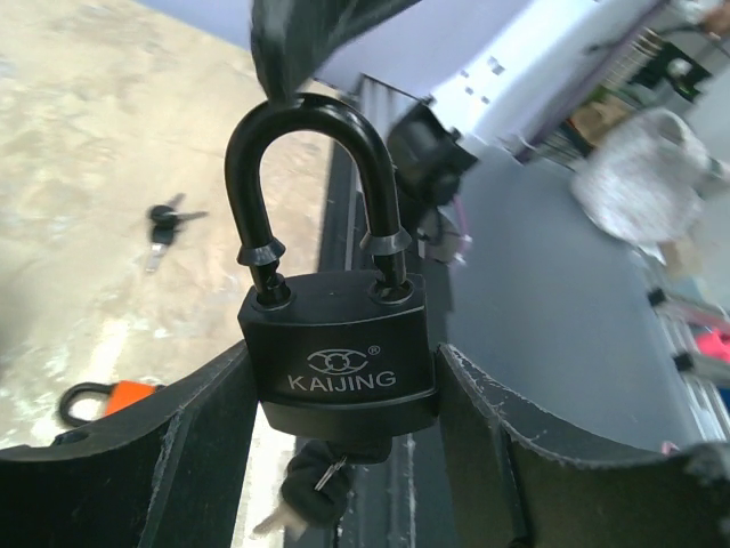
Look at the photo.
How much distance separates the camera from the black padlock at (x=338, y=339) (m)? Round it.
Around 0.12 meters
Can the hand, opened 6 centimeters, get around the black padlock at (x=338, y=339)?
Yep
